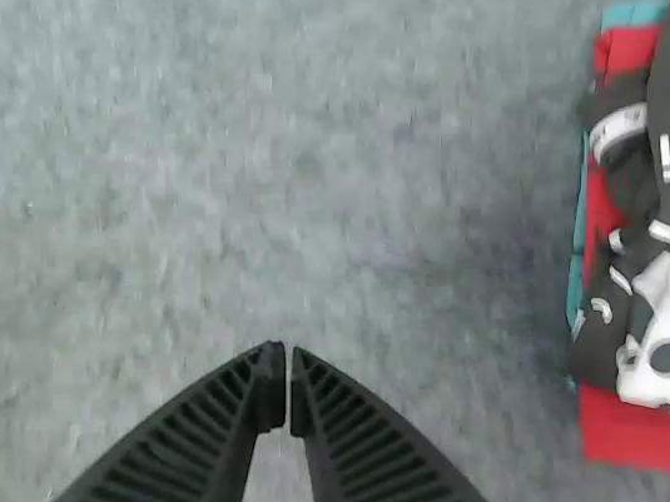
How far into the scene is the red shirt located at (633,427), counting from the camera?
~19.9 cm
Which would the camera see as farther away: the point at (335,441) or the dark shirt located at (646,205)?
The dark shirt located at (646,205)
How far is the point at (365,234) from where the picture was taken?
~26.0 cm
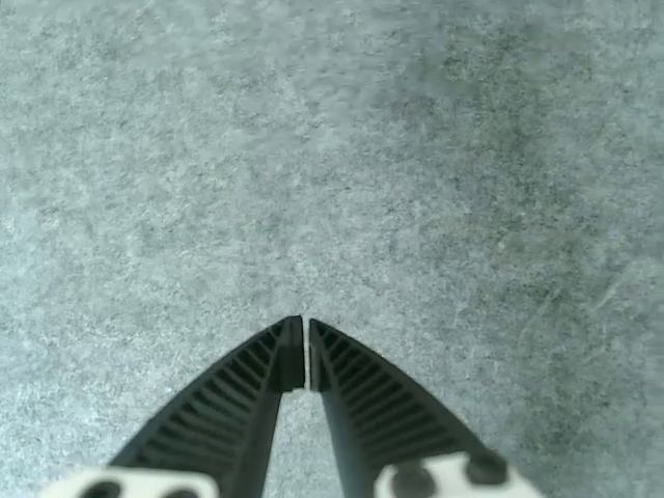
How far into the scene is the bare grey felt located at (415,156), counting from the camera?
~24.5 cm
How far is the point at (660,355) from where the picture was taken?
~24.7 cm
